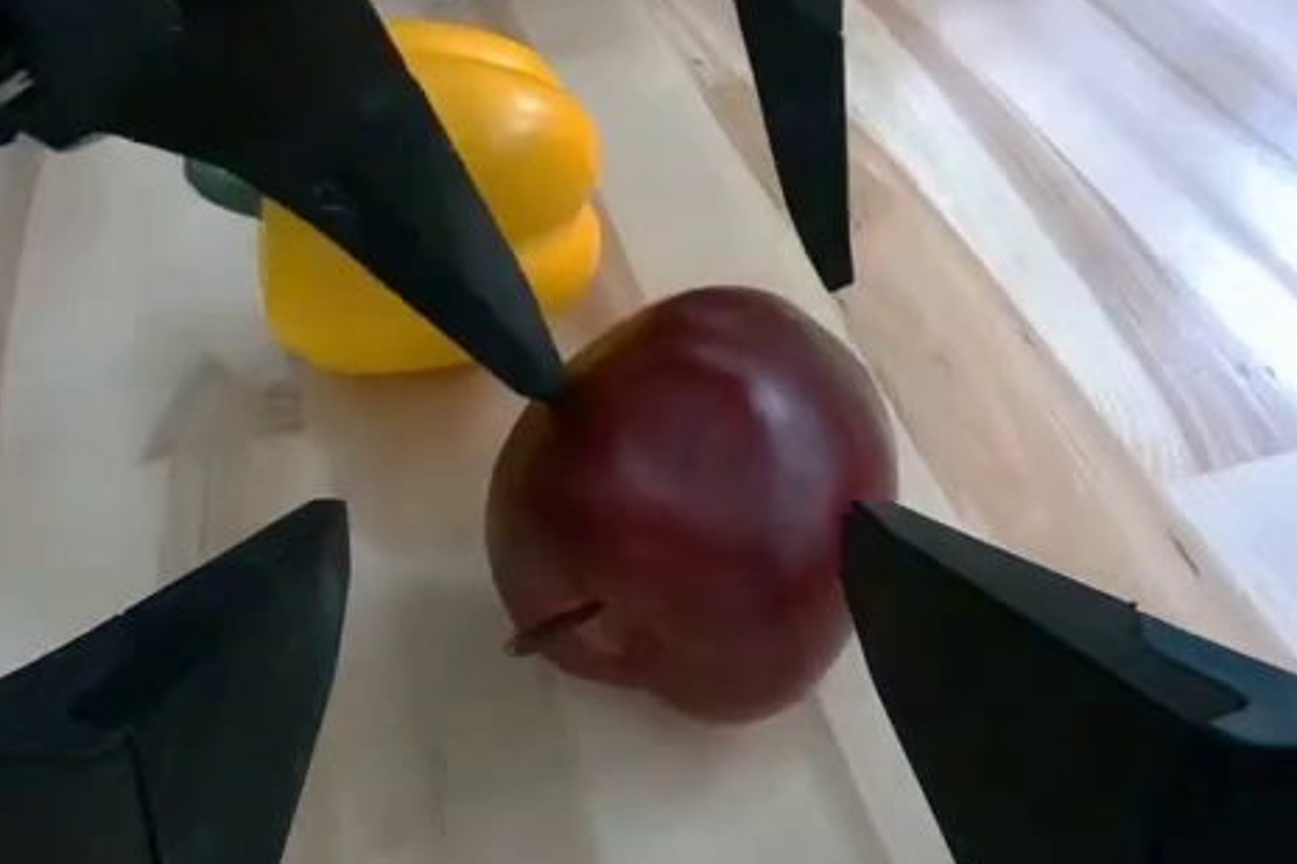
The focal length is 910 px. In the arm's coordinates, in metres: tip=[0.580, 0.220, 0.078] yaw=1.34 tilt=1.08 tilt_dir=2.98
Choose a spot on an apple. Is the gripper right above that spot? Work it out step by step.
Apple: at (691, 501)
Spot straight below the gripper: (631, 714)
Gap right in the picture ≈ 0.011 m
Gap up in the picture ≈ 0.017 m
Picture right, in the arm's axes = (cos(yaw), sin(yaw)) = (cos(1.34), sin(1.34)) = (0.229, 0.973)
Picture up, in the arm's axes = (-sin(yaw), cos(yaw)) = (-0.973, 0.229)
Move = gap right · picture right + gap up · picture up = 0.011 · (0.229, 0.973) + 0.017 · (-0.973, 0.229) = (-0.014, 0.015) m
Target = tip + move = (0.580, 0.220) + (-0.014, 0.015) = (0.566, 0.235) m
Length of the move = √((-0.014)² + 0.015²) = 0.021 m
Lined up (within 0.02 m)? 0.021 ≥ 0.02, so no
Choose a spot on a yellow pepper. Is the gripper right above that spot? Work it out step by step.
Yellow pepper: at (504, 144)
Spot straight below the gripper: (631, 714)
Gap right in the picture ≈ -0.017 m
Gap up in the picture ≈ 0.102 m
Picture right, in the arm's axes = (cos(yaw), sin(yaw)) = (cos(1.34), sin(1.34)) = (0.229, 0.973)
Picture up, in the arm's axes = (-sin(yaw), cos(yaw)) = (-0.973, 0.229)
Move = gap right · picture right + gap up · picture up = -0.017 · (0.229, 0.973) + 0.102 · (-0.973, 0.229) = (-0.103, 0.007) m
Target = tip + move = (0.580, 0.220) + (-0.103, 0.007) = (0.477, 0.227) m
Length of the move = √((-0.103)² + 0.007²) = 0.103 m
Lined up (within 0.02 m)? 0.103 ≥ 0.02, so no
